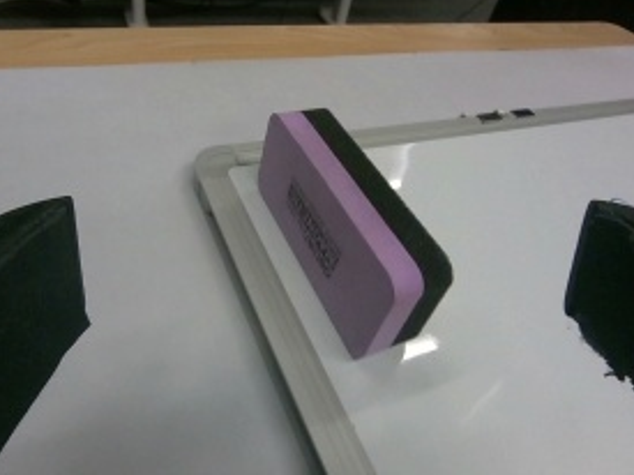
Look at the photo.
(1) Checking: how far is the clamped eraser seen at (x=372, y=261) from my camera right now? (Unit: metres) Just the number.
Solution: 0.178
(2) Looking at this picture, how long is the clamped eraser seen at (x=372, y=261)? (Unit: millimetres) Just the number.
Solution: 108
